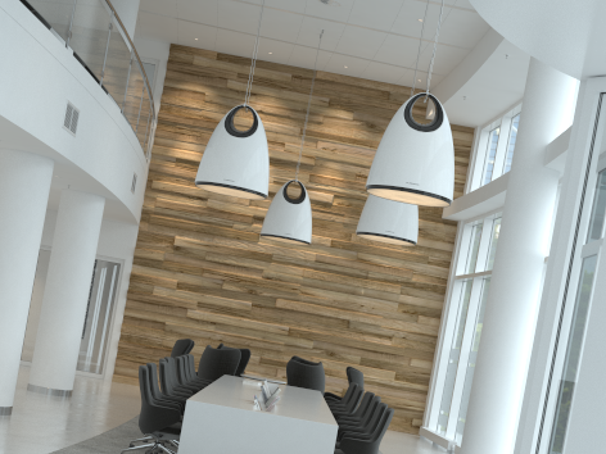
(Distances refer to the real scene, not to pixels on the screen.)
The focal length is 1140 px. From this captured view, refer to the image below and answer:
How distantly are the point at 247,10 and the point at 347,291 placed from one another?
5.86 metres

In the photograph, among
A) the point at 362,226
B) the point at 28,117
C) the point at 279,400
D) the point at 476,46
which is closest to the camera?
the point at 28,117

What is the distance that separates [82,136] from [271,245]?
28.5 ft

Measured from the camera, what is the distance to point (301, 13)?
19068 mm

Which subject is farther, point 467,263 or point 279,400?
point 467,263

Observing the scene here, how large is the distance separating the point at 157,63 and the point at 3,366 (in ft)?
35.1

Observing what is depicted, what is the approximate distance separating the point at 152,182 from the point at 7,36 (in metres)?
11.7

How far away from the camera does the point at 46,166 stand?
13798 mm

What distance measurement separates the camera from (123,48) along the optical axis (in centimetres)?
1614

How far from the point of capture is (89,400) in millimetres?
17312

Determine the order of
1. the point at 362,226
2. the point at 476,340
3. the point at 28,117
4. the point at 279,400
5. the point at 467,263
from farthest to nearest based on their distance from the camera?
the point at 467,263, the point at 476,340, the point at 362,226, the point at 279,400, the point at 28,117

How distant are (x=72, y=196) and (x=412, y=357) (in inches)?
313

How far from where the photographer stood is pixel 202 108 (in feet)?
74.7

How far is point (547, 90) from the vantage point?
15129 millimetres

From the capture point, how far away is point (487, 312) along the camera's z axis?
15079mm

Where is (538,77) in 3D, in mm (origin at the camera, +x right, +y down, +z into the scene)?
(3112, -1958, 15218)

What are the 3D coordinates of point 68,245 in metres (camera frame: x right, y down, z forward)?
(-3.50, 0.30, 17.35)

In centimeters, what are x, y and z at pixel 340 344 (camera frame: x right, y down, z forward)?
(74, 230, 2224)

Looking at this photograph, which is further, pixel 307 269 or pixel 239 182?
pixel 307 269

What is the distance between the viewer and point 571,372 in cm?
563

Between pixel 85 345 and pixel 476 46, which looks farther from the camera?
pixel 85 345

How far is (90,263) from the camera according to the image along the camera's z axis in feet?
57.5

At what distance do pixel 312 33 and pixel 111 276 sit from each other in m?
6.32
